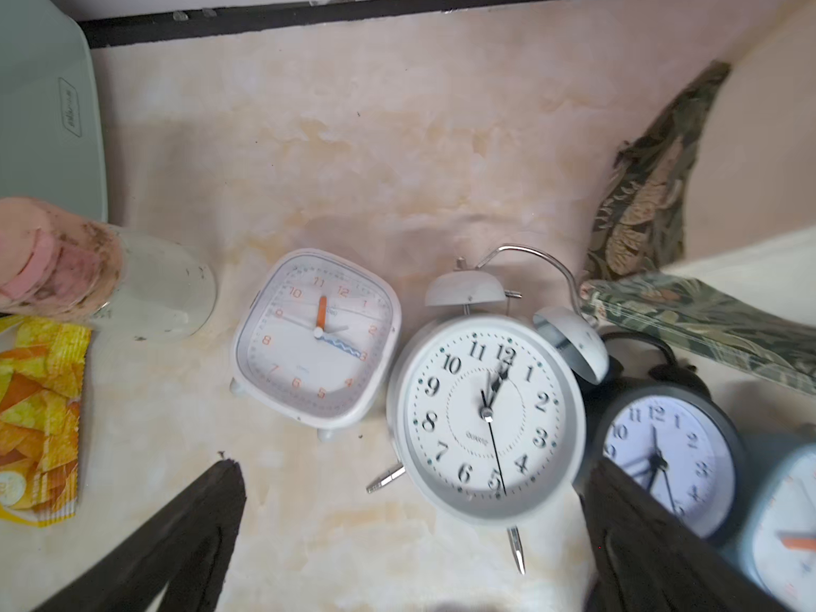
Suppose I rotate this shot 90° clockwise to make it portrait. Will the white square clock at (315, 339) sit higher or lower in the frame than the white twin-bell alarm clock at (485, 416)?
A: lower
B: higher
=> B
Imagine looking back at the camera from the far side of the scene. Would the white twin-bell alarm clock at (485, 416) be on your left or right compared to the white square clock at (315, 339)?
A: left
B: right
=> A
